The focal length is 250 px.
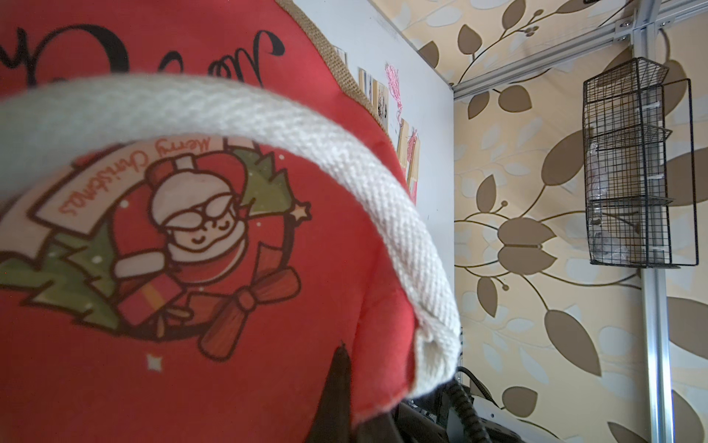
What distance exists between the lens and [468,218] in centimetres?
79.4

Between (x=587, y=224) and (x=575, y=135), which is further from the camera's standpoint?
(x=575, y=135)

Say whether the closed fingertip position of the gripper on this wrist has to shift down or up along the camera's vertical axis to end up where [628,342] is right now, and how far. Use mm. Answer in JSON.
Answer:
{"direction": "down", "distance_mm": 201}

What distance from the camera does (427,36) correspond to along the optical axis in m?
0.609

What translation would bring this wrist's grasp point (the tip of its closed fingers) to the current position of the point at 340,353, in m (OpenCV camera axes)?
(-0.005, -0.007, -0.009)

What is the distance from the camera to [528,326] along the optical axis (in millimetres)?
673

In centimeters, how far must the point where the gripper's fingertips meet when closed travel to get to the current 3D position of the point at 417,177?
56.0

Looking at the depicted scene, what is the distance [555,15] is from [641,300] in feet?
2.039

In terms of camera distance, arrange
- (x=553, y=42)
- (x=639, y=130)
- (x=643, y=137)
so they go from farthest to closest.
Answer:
(x=553, y=42) > (x=639, y=130) > (x=643, y=137)

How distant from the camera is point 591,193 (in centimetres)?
50.9

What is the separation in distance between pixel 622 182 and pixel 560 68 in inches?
13.61

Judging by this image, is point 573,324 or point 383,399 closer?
point 383,399

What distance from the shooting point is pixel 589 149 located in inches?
20.78

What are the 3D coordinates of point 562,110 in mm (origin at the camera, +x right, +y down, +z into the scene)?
(547, -270, 645)

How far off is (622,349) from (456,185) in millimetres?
536

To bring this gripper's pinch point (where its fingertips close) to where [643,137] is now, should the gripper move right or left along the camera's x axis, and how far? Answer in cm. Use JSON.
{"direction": "right", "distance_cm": 52.7}

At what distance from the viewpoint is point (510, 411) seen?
0.689 m

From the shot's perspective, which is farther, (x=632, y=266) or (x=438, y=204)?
(x=438, y=204)

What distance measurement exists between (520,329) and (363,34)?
31.09 inches

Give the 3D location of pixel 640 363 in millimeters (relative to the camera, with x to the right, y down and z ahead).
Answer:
(619, 288, 532)

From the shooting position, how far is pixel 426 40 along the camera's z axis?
619 millimetres

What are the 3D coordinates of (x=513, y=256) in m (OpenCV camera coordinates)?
(0.456, 0.095, 0.705)

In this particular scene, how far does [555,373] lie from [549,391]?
0.163 ft

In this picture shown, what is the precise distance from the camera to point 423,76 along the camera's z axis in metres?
0.653

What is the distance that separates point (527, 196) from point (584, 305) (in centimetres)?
28.3

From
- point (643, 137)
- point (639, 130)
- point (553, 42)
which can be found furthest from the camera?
point (553, 42)

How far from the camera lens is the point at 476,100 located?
79.8 centimetres
